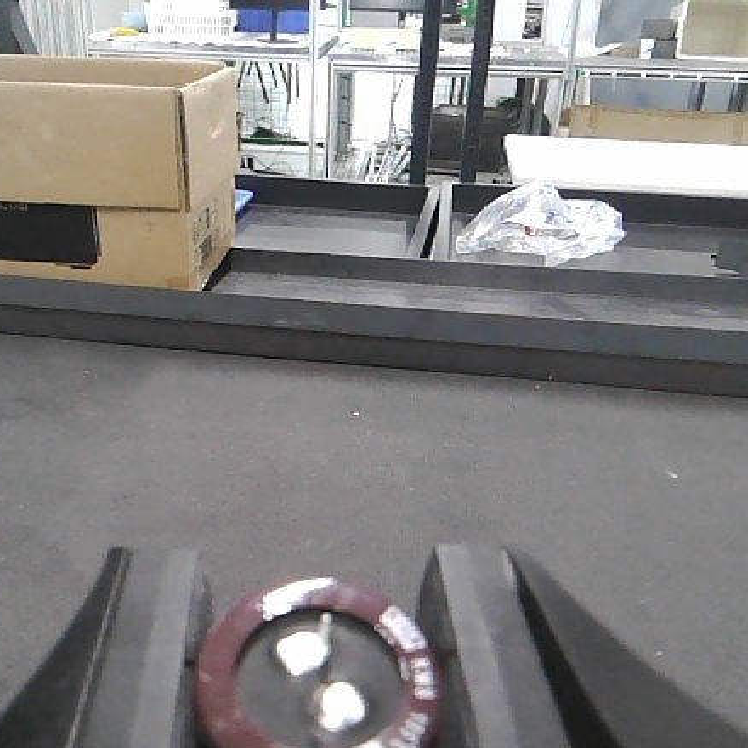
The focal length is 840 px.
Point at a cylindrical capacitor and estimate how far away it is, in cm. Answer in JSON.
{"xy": [318, 689], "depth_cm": 9.2}
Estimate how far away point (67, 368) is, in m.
0.967
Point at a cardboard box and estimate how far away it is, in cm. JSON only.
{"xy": [17, 162], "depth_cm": 92.7}
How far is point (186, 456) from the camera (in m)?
0.808
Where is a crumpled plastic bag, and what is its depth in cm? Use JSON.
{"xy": [544, 223], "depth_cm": 154.5}
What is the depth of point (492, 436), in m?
0.850
